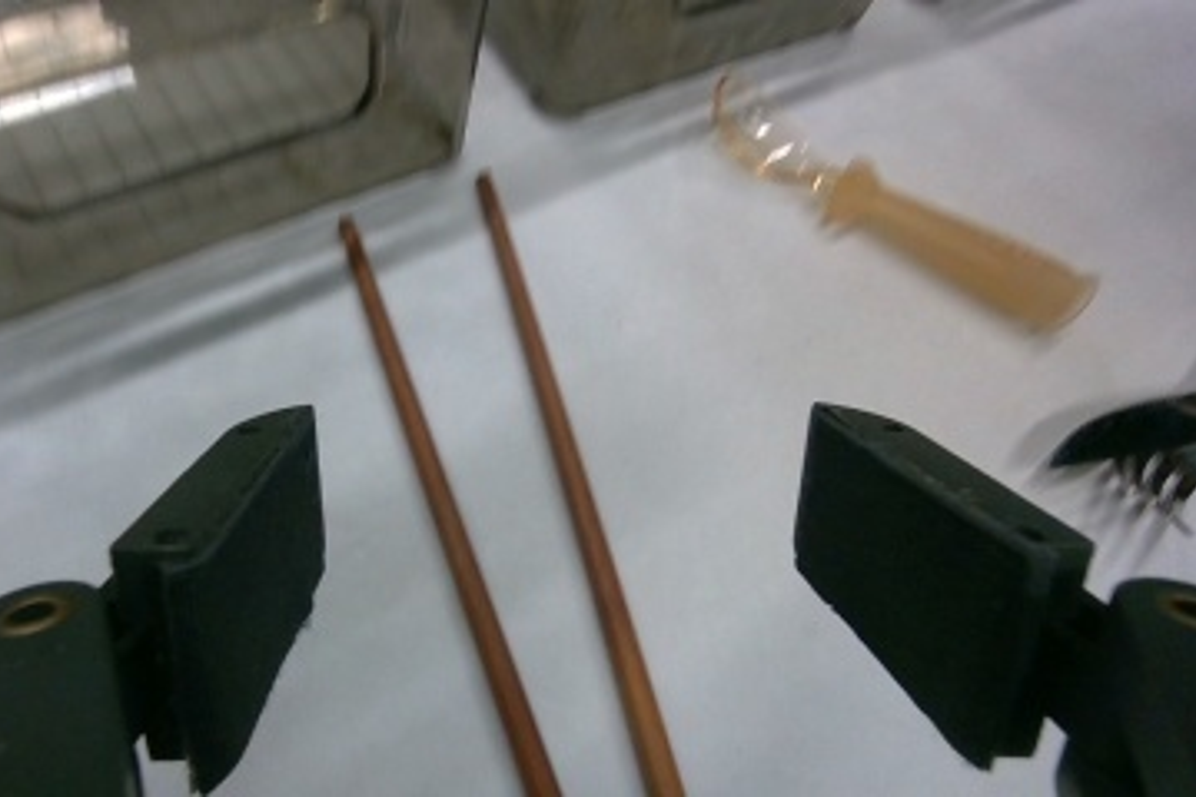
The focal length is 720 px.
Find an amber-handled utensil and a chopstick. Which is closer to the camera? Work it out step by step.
Amber-handled utensil: at (1014, 277), depth ≈ 21.7 cm
Chopstick: at (609, 602), depth ≈ 16.2 cm
Depths: 16.2 < 21.7
Answer: chopstick
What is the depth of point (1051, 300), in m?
0.215
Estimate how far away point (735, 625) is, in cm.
16.6
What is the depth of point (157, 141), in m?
0.149
